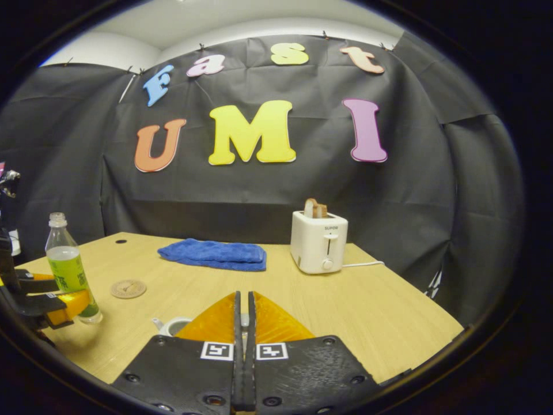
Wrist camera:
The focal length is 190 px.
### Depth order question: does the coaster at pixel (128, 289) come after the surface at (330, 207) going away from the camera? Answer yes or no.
no

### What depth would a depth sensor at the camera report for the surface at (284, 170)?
67.5cm

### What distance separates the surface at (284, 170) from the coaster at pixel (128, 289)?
65.6cm

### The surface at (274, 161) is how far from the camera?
67.8cm

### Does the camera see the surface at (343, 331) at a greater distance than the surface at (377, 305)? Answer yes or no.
no

